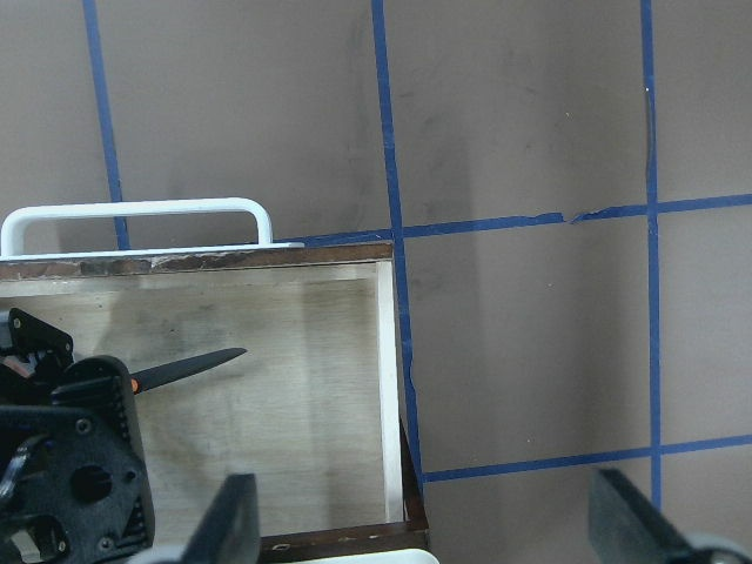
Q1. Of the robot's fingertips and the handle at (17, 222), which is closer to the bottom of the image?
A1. The robot's fingertips are closer to the bottom edge than the handle at (17, 222).

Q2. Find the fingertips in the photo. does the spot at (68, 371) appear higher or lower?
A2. In the photo, the spot at (68, 371) appears higher than the fingertips.

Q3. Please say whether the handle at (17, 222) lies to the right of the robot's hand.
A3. No

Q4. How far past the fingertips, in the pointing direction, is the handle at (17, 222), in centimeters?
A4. Looking down the gripper's axis, the fingertips are behind the handle at (17, 222) by 19 cm.

